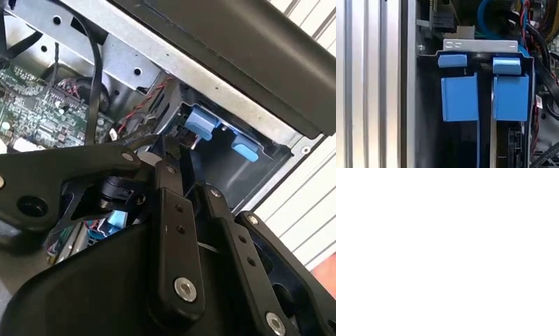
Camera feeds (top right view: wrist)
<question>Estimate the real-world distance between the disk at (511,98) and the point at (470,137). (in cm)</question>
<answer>~16.5 cm</answer>
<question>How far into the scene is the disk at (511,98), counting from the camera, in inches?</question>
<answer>~6.5 in</answer>
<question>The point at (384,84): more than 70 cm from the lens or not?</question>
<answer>No</answer>
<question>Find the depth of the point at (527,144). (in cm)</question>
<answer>~17.1 cm</answer>
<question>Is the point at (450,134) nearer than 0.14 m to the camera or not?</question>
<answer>No</answer>
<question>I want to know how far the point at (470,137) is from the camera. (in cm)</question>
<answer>~32.1 cm</answer>
